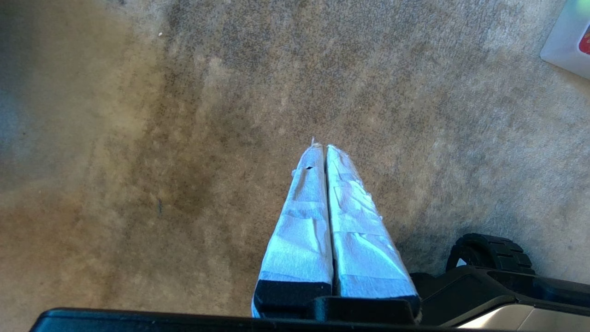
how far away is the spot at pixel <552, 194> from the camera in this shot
Roughly 53.5 centimeters.
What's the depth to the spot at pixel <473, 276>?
35.0 centimeters.
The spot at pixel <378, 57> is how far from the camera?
I'd say 49.1 centimeters.
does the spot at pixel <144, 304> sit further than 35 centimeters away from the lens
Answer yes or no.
Yes.
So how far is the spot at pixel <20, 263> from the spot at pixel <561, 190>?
That's roughly 100.0 centimeters.
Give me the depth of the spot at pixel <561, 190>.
Approximately 53.4 centimeters.
